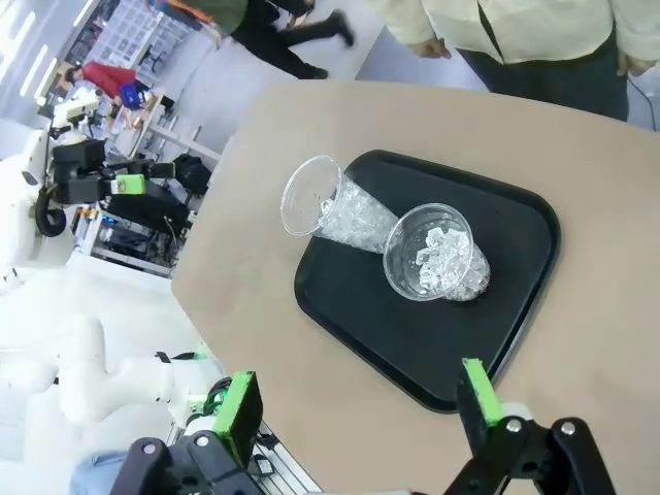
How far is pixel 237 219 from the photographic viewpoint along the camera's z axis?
2.874 feet

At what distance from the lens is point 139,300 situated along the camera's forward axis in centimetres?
177.0

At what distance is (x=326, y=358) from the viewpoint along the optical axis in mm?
545

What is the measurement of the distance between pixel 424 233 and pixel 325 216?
10.8 centimetres

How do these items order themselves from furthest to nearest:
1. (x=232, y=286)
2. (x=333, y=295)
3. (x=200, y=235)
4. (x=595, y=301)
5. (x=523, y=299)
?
(x=200, y=235), (x=232, y=286), (x=333, y=295), (x=523, y=299), (x=595, y=301)

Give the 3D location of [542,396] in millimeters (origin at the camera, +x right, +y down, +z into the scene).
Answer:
(215, 135, 310)

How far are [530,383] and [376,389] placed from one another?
0.201m

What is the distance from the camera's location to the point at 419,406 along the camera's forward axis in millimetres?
410

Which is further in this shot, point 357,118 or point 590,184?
point 357,118

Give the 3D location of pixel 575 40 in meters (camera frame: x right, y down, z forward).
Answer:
(0.353, -0.306, 0.376)

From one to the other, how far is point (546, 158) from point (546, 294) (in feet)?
0.508

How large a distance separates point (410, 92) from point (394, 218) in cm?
25.3

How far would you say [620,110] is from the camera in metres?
0.491

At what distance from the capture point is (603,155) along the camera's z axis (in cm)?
31.2

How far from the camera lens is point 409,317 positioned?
45.4 cm

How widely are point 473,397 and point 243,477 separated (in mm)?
75

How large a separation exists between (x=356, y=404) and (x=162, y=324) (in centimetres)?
164.9

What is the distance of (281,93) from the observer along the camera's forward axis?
2.893 ft

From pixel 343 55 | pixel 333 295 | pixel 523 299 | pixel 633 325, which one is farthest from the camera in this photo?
pixel 343 55

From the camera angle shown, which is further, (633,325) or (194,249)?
(194,249)

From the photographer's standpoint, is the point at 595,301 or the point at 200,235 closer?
the point at 595,301

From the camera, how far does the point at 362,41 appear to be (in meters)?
2.391

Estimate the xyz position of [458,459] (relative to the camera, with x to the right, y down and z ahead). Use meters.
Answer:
(0.147, 0.219, 0.354)
